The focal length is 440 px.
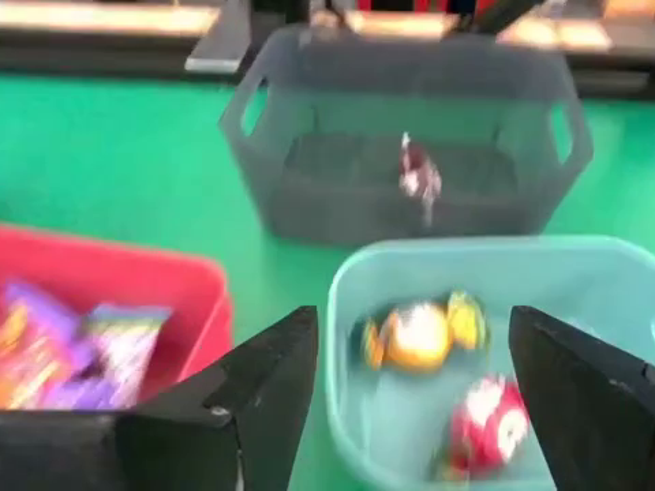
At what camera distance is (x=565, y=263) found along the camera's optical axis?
209 mm

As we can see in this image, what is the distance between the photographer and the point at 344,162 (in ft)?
1.11

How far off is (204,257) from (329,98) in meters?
0.16

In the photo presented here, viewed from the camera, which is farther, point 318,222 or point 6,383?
point 318,222

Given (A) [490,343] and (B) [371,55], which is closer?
(A) [490,343]

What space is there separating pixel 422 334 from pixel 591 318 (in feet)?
0.31

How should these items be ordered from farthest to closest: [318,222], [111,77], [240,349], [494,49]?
[111,77] > [494,49] > [318,222] > [240,349]

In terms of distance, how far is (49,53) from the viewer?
17.79 inches

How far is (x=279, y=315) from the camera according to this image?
25.4 centimetres

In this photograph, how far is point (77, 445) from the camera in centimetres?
3.8

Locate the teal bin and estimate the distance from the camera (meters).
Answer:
[355,292], 0.211 meters

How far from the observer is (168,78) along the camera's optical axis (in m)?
0.42

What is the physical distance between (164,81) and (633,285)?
1.357 ft

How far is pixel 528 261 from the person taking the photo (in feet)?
0.69

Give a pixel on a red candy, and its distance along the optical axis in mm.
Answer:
(485, 422), 186 mm

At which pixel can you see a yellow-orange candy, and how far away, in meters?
(416, 334), 0.213 meters

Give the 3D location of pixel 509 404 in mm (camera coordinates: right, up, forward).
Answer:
(82, -72, 192)

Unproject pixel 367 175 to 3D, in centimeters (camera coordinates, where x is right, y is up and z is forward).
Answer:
(3.0, 5.2, 32.8)

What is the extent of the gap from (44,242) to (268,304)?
0.11m

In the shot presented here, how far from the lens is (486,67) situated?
304 mm
